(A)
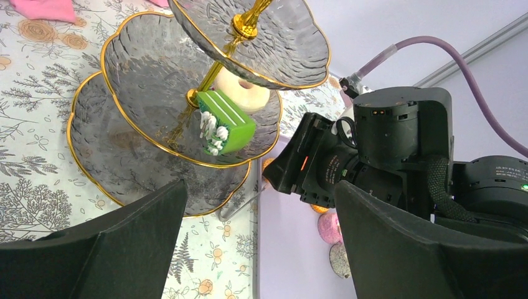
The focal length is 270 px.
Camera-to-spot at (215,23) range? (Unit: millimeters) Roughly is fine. 208
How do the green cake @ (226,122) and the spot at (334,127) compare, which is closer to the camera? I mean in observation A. green cake @ (226,122)
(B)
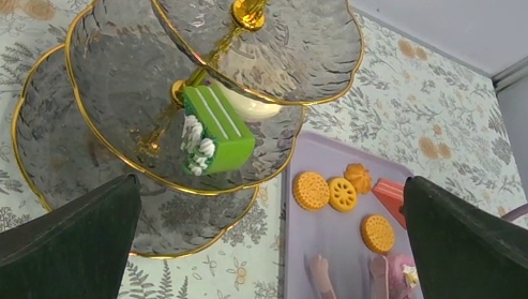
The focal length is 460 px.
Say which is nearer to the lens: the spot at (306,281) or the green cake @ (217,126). green cake @ (217,126)
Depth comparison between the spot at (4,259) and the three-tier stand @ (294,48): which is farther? three-tier stand @ (294,48)
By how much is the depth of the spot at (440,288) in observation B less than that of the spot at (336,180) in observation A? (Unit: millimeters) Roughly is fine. 164
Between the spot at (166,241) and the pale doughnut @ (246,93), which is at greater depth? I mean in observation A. pale doughnut @ (246,93)
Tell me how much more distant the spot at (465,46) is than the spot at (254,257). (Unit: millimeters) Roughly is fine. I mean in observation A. 350
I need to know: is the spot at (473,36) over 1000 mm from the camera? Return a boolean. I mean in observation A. False
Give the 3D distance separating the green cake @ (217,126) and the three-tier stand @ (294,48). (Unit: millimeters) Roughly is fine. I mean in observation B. 79
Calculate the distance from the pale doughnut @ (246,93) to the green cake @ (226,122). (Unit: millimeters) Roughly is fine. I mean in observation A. 66
